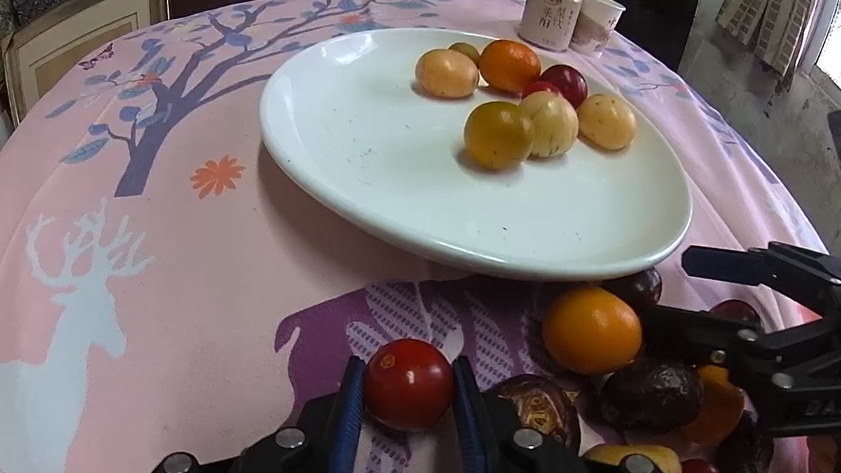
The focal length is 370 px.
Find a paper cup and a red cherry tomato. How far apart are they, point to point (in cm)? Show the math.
Paper cup: at (597, 22), depth ≈ 33.6 cm
Red cherry tomato: at (408, 384), depth ≈ 10.7 cm
Difference across the image ≈ 41.9 cm
Depth difference = 33.6 − 10.7 = 22.9 cm
Total distance = √(difference across the image² + depth difference²) = √(41.9² + 22.9²) = 47.7 cm
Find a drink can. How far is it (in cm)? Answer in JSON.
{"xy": [550, 14], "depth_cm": 32.6}
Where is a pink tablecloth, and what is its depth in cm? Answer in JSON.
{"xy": [108, 240], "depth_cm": 15.3}
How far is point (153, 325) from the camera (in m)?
0.13
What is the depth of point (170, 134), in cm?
20.5
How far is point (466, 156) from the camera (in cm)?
19.8
